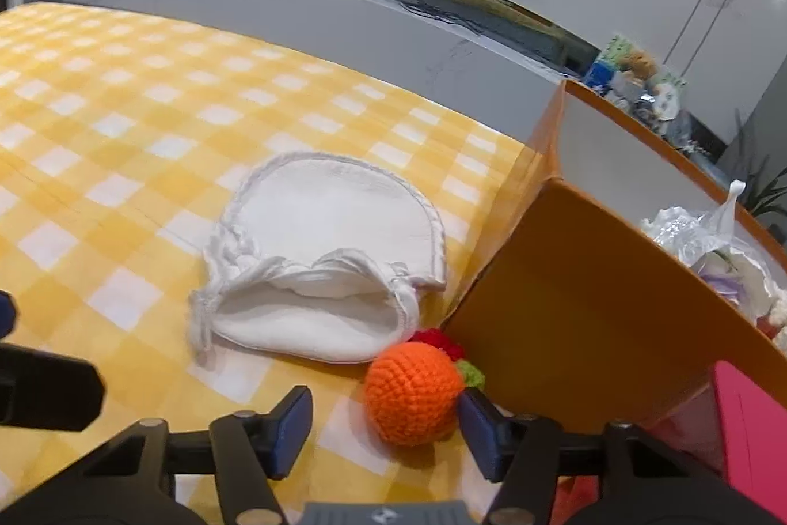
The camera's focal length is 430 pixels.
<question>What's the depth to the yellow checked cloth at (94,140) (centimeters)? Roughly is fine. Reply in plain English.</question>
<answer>The yellow checked cloth at (94,140) is at a depth of 23 centimeters.</answer>
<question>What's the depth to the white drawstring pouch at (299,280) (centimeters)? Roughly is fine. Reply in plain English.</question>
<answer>The white drawstring pouch at (299,280) is at a depth of 19 centimeters.</answer>
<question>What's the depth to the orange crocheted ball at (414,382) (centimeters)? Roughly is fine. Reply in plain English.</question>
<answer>The orange crocheted ball at (414,382) is at a depth of 16 centimeters.</answer>
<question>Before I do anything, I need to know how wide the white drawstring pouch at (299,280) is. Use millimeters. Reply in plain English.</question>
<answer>The width across the white drawstring pouch at (299,280) works out to 131 millimeters.</answer>
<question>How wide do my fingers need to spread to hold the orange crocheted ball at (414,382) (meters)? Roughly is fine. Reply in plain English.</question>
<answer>The breadth of the orange crocheted ball at (414,382) is about 0.04 meters.</answer>
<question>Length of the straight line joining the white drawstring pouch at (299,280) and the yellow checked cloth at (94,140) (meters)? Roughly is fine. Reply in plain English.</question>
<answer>The direct distance between the white drawstring pouch at (299,280) and the yellow checked cloth at (94,140) works out to 0.20 meters.</answer>
